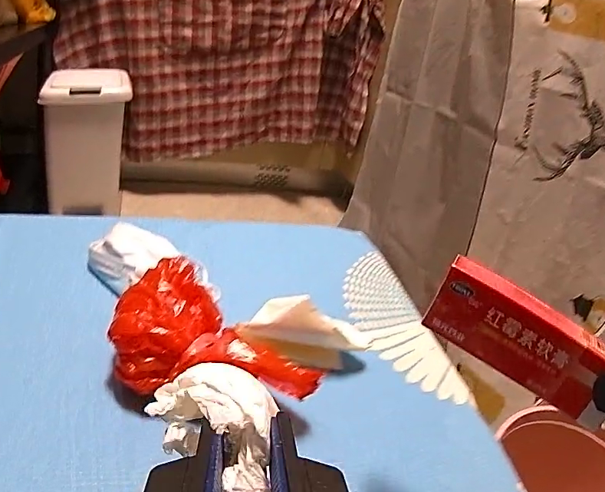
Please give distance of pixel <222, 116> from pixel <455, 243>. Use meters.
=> 0.668 m
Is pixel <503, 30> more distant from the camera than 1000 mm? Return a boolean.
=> False
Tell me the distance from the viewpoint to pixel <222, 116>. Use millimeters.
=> 1164 mm
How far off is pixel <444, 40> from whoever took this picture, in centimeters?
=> 87.0 cm
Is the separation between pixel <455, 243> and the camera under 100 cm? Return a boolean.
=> True
